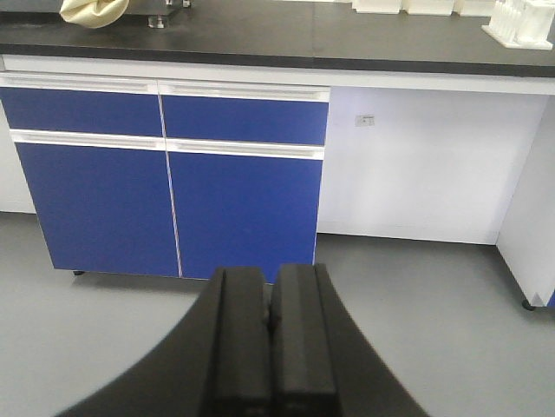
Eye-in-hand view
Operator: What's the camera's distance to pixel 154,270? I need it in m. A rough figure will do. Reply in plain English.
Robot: 1.3 meters or so.
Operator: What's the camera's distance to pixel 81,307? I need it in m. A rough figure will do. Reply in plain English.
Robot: 1.3 meters or so.
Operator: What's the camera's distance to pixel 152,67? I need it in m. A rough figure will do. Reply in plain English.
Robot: 0.9 meters or so.
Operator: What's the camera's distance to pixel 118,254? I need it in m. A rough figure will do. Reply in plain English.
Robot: 1.2 meters or so.
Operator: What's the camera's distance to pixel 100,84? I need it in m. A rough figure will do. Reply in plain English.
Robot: 1.0 meters or so.
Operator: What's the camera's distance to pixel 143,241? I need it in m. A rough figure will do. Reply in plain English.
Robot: 1.2 meters or so.
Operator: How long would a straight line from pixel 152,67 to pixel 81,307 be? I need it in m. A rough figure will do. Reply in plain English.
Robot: About 0.8 meters.
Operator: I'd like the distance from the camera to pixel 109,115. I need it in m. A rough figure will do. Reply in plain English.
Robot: I'd say 1.0 meters.
